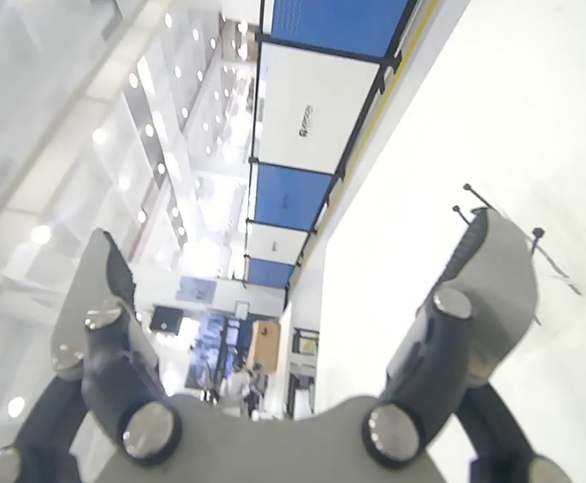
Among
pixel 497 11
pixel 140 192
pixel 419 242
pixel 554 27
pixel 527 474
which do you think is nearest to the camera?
pixel 527 474

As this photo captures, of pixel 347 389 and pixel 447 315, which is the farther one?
pixel 347 389

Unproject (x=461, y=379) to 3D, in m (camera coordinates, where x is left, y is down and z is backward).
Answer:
(-0.036, 0.028, -0.068)

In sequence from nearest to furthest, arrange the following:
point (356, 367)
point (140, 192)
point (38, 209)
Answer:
point (356, 367) < point (38, 209) < point (140, 192)

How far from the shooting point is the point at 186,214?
17.577 feet

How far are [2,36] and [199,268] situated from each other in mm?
3827

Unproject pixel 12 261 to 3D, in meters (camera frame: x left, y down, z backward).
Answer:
(2.570, 0.160, -2.987)

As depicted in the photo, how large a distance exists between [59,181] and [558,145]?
12.882ft

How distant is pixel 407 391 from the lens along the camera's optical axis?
0.218ft

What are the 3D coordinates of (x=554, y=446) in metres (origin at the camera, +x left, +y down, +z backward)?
(-0.165, 0.127, -0.208)

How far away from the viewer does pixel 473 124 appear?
1.094 feet

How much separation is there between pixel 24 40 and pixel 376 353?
4053mm

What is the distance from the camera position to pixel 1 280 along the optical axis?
2.944 metres

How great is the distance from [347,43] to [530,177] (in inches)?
77.93

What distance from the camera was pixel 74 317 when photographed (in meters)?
0.089

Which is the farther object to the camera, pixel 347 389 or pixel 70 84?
pixel 70 84

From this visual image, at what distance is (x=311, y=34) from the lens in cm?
176.2

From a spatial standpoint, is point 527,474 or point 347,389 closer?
point 527,474

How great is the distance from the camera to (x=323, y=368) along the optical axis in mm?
873

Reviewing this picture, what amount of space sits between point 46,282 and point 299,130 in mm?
3310

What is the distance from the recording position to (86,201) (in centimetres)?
403.5

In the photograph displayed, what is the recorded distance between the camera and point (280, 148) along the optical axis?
3.146m

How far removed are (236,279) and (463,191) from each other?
17.971ft
